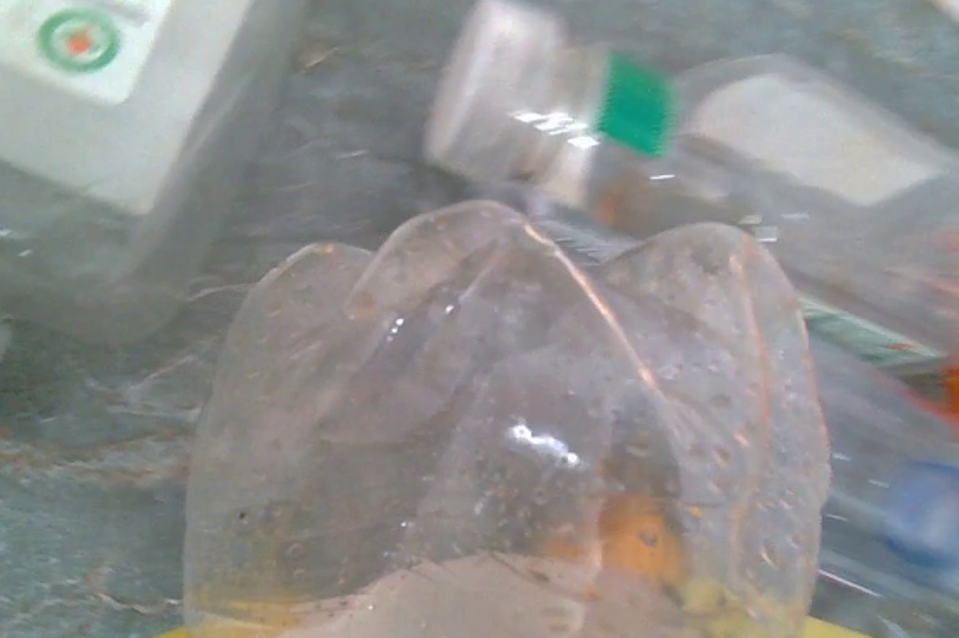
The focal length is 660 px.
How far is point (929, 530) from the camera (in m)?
0.17
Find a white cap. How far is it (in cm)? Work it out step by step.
Pixel: (500, 67)
Endpoints: (467, 175), (521, 3)
Apparent size = sqrt((521 - 467)^2 + (175 - 3)^2) = 180 px
True size: about 3.9 cm
Depth = focal length * true size / apparent size = 660 * 3.9 / 180 = 14.3 cm
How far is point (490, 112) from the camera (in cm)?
14.1
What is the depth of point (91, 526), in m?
0.14
